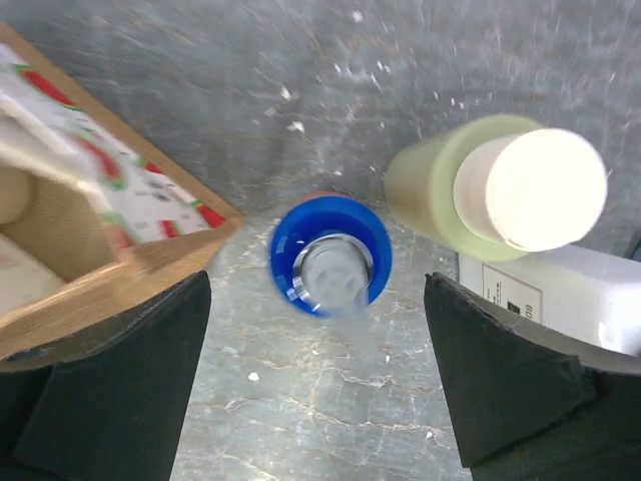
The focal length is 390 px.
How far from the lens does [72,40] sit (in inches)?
11.09

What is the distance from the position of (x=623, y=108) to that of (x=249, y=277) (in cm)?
31.4

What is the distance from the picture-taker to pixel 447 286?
0.128 metres

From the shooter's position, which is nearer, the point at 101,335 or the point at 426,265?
the point at 101,335

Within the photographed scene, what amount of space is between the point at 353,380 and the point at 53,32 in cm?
34.9

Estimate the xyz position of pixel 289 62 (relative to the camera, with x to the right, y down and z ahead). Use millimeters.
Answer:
(-22, -132, 286)

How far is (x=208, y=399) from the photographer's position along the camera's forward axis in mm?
324

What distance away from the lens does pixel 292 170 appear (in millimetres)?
298

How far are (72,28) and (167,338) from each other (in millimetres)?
285

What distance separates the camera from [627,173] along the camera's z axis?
30.2 centimetres

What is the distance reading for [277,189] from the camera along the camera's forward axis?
0.984 feet

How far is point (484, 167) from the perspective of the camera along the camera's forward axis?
151 mm

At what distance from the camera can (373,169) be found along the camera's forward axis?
299mm

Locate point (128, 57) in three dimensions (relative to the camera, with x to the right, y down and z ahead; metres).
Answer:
(-0.141, -0.135, 0.284)

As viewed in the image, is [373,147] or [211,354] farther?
[211,354]

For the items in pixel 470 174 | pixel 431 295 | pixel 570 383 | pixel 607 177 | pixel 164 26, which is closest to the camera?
pixel 570 383

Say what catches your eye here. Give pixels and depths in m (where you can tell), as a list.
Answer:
- white bottle [561, 291]: 0.176 m
- pale yellow-green bottle [432, 180]: 0.181 m
- blue-capped bottle [331, 257]

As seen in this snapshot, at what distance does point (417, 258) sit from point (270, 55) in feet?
0.619
